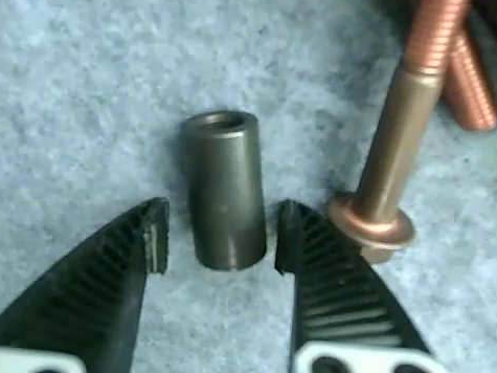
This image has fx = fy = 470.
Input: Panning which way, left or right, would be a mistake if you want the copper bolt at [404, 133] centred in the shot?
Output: Left
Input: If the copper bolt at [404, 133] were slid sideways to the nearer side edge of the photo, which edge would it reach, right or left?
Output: Right
